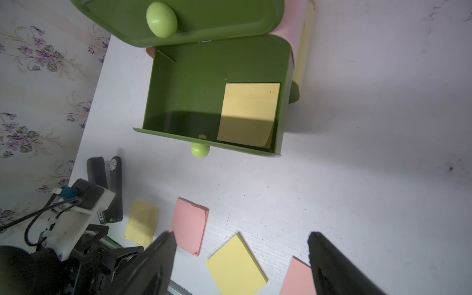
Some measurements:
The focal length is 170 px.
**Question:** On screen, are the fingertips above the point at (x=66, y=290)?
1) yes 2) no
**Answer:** 1)

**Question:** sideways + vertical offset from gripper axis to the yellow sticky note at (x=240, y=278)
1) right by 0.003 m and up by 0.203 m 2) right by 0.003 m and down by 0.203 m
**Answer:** 2)

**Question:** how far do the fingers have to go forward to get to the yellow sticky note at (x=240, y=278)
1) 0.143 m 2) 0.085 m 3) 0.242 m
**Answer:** 2)

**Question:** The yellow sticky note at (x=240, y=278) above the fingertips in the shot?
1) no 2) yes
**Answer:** 1)

